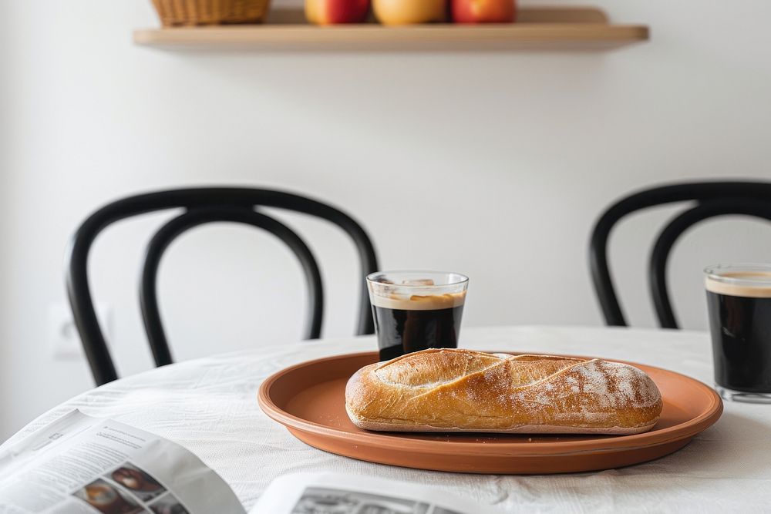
Give the range difference of the spot at 530,110 relative to the crusty bread at 503,395.

0.97 m more distance.

Give the range difference of the clear drinking glass at 416,310 relative to the round clay plate at 474,452.

0.20 m more distance.

Give the range difference of the spot at 573,263 relative to the wooden wall shelf at 412,35.

0.25 m more distance.

Could you estimate how far the spot at 267,140 is from the camera?

1.82 m from the camera.

From the round clay plate at 474,452, how far is the clear drinking glass at 416,310?

0.22 m

What is the depth value of the spot at 132,80?

I'd estimate 1.80 m.

